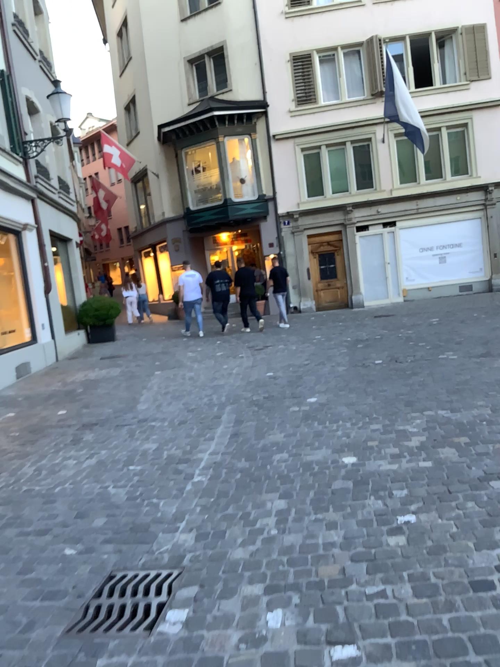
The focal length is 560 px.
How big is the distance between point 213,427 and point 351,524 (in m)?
2.29

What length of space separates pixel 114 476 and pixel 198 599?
5.59 feet

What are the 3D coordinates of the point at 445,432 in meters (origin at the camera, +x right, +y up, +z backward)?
(1.35, -0.73, -3.83)

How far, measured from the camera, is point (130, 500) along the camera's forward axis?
11.1ft

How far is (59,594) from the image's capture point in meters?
2.45

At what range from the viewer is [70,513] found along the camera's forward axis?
3299mm

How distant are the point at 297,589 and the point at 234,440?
7.15ft

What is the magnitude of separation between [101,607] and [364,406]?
2.99 meters

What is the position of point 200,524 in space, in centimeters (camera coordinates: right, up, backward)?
(-26, -105, -296)

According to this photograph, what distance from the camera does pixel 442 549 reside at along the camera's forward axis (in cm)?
235

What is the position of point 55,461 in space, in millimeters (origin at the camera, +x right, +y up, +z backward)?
(-1499, -1041, -4289)

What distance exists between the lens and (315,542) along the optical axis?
258 cm

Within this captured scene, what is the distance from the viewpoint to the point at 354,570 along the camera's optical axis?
2.30 metres

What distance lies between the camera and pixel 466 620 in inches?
74.4

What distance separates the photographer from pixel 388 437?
12.8 feet

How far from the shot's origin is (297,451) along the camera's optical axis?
3908 millimetres
